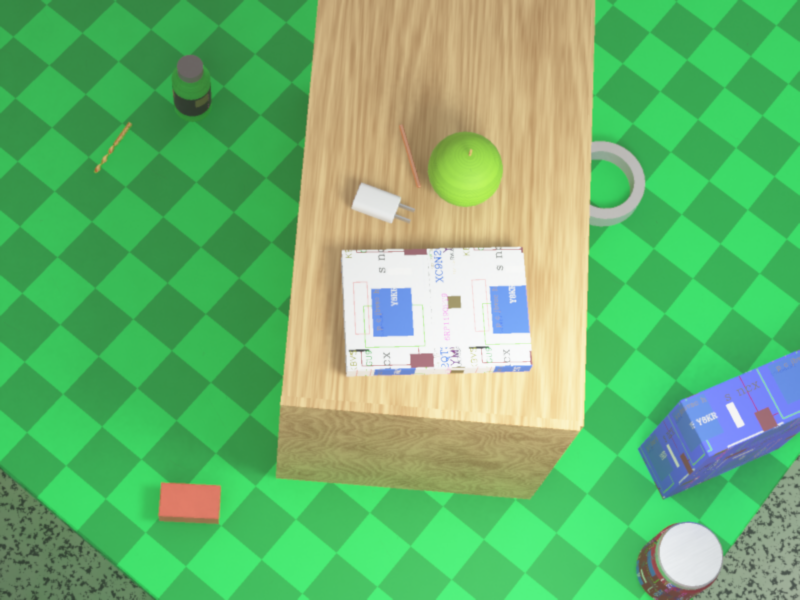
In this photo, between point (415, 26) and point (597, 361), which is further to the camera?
point (597, 361)

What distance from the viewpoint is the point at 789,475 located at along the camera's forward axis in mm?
2568

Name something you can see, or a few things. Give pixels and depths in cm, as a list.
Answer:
- block [189,503]: 181.3 cm
- plug [378,203]: 163.6 cm

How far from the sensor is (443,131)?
5.531 feet

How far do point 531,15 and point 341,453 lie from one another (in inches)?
19.83

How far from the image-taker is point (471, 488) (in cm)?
184.5

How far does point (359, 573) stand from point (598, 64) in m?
0.710

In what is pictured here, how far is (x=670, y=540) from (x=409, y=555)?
11.43 inches

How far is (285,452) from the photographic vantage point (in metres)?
1.746

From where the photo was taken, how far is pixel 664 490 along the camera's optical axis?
6.139 feet

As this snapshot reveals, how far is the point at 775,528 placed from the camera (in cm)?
253.8

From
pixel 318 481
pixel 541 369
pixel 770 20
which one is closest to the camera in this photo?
pixel 541 369

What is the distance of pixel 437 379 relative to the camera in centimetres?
159.7

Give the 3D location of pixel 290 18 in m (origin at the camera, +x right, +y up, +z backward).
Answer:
(-0.137, 0.351, -2.056)

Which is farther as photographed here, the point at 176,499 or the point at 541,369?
the point at 176,499

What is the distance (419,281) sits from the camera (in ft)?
5.276

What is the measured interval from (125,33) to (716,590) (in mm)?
1216

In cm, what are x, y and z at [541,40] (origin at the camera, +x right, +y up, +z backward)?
(14.9, 27.3, -173.1)
